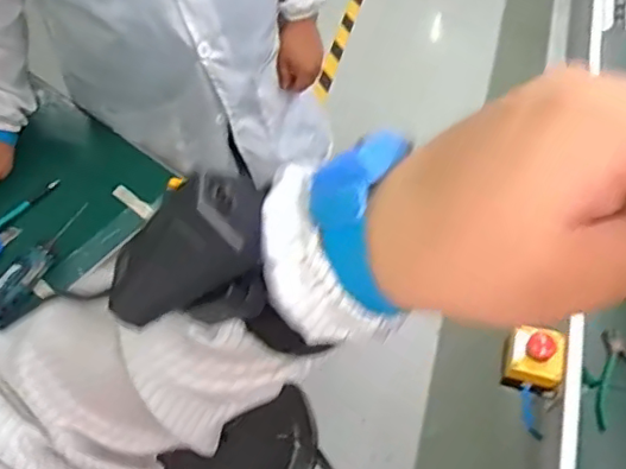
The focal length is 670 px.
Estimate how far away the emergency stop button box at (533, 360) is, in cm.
99.3
